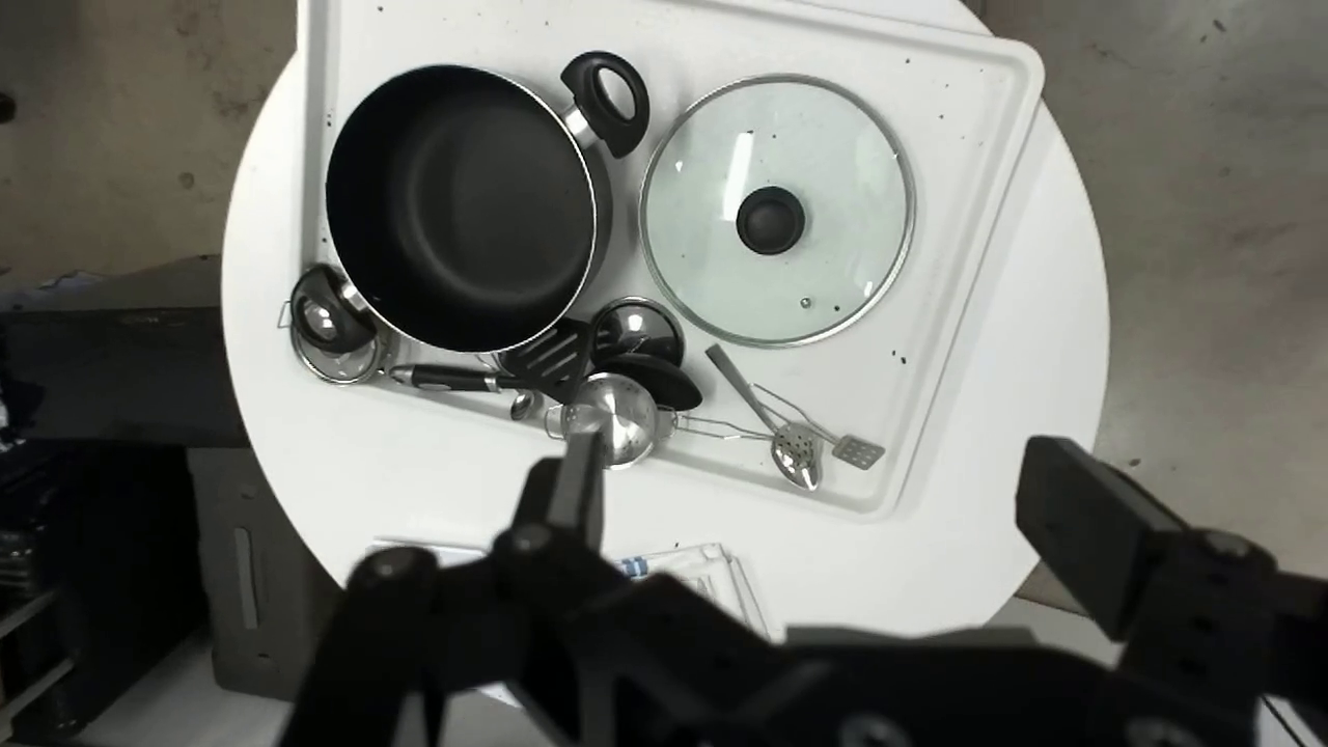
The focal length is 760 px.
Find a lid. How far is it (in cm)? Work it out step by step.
Pixel: (778, 211)
Edges: (642, 233), (912, 188)
Size in the image = sqrt((912 - 642)**2 + (233 - 188)**2) = 274 px
Actual size ~ 24.9 cm
Depth = focal length * actual size / size in the image = 760 * 24.9 / 274 = 69.1 cm
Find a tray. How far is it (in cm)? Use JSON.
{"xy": [943, 197], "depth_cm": 66.6}
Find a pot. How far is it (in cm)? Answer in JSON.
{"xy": [467, 209], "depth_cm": 75.7}
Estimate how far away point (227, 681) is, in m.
1.49
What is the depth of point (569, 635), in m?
0.10
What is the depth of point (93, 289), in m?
1.30
